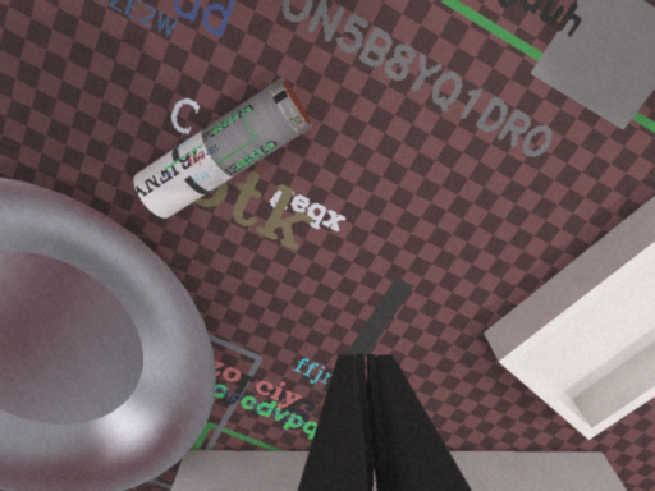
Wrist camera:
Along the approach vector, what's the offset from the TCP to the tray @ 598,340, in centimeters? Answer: 11.1 centimeters
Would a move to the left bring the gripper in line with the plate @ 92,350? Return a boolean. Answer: true
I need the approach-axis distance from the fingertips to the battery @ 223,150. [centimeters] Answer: 8.9 centimeters
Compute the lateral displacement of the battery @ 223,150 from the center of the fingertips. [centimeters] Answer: left by 4.8 centimeters
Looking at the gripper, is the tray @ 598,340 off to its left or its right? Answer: right
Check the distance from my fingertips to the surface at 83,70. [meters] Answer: 0.161 meters
